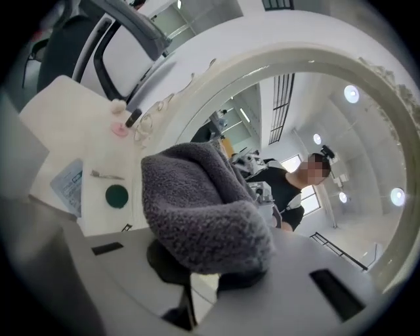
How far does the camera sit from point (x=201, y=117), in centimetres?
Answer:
19.6 centimetres
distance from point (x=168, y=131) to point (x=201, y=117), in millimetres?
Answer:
74 millimetres
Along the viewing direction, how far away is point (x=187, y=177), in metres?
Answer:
0.082 metres
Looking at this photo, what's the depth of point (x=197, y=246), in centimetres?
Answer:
4.9 centimetres
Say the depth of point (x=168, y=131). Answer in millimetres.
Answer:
170 millimetres
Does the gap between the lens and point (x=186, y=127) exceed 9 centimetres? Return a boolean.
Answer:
True
